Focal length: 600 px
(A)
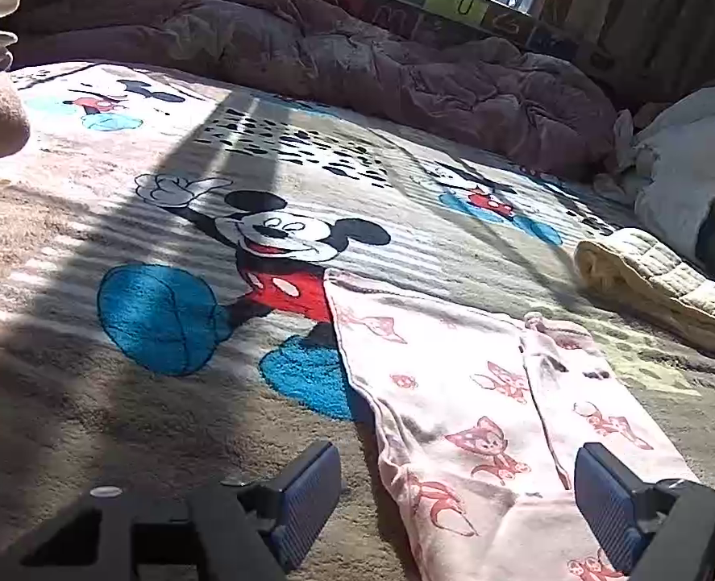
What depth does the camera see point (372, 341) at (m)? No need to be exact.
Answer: 0.37 m
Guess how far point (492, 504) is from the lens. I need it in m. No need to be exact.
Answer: 0.25 m
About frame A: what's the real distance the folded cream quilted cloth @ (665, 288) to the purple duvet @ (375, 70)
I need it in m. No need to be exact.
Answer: 1.04 m
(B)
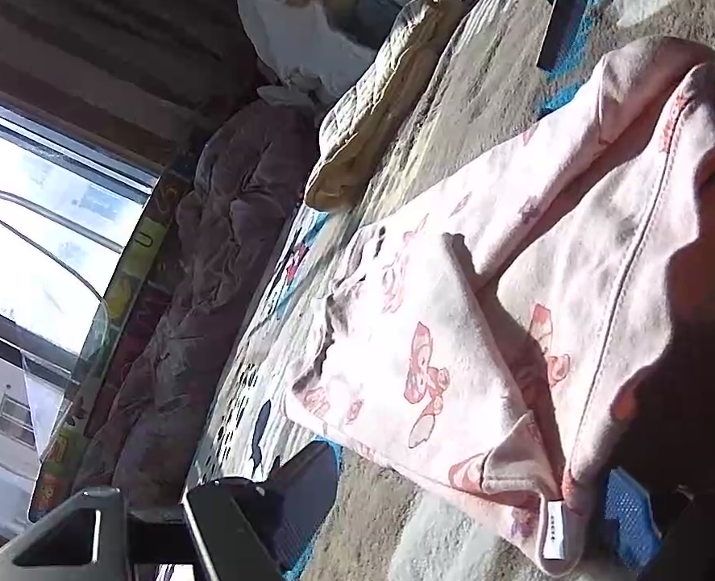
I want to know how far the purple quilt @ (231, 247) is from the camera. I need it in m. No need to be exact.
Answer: 1.60 m
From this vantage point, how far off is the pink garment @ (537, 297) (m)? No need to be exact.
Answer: 0.19 m
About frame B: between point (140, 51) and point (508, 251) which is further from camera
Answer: point (140, 51)
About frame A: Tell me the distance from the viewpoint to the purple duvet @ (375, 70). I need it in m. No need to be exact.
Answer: 1.42 m
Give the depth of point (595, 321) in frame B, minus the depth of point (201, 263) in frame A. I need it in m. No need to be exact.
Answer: -0.25 m
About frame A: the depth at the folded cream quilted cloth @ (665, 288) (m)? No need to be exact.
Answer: 0.58 m
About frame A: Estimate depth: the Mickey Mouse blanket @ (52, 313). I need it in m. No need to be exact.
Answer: 0.29 m
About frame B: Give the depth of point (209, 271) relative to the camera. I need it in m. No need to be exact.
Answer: 1.62 m
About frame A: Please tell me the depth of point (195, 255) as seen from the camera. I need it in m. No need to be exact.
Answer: 0.42 m
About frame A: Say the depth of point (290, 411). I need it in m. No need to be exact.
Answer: 0.28 m
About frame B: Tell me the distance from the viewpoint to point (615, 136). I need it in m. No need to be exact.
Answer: 0.19 m
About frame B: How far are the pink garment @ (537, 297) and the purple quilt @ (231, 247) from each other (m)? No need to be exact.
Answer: 1.47 m
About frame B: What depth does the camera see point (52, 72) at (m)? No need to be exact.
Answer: 1.75 m
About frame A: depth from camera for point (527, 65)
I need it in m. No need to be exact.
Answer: 1.58 m
